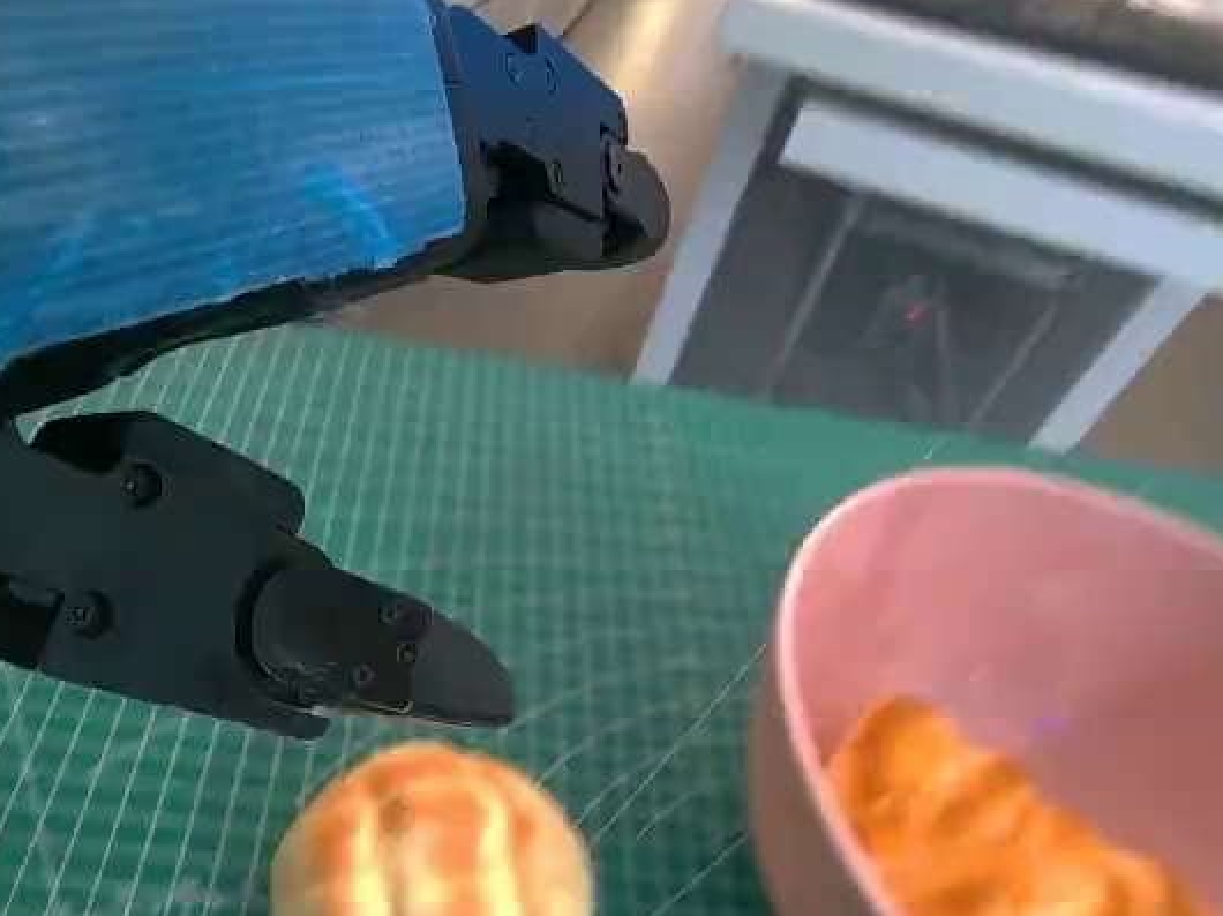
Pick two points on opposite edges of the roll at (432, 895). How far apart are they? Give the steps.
Real span ≈ 7.9 cm
Edges: (271, 895), (594, 895)
Apparent span = 594 - 271 = 323 px
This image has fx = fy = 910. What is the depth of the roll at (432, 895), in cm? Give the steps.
Distance = focal length × real span / apparent span = 910 × 7.9 / 323 = 22.3 cm
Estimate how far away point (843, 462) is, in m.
0.42
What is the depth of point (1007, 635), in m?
0.30
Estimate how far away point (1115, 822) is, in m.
0.29
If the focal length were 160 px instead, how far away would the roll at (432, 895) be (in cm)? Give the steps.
Distance = focal length × real span / apparent span = 160 × 7.9 / 323 = 3.9 cm
